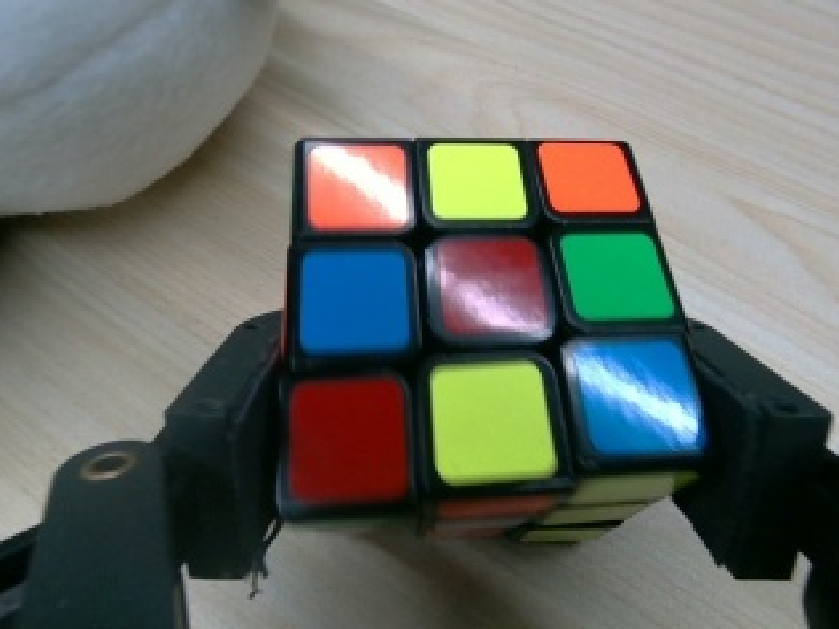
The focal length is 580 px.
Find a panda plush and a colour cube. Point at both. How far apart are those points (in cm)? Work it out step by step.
Panda plush: at (41, 96), depth ≈ 9.9 cm
Colour cube: at (492, 402), depth ≈ 7.1 cm
Offset in the image plane ≈ 8.9 cm
Depth offset = 9.9 - 7.1 = 2.8 cm
Straight-line distance = √(offset in the image plane² + depth offset²) = √(8.9² + 2.8²) = 9.3 cm
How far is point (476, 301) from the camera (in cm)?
7.8
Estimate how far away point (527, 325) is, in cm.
7.7
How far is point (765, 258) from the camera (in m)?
0.155
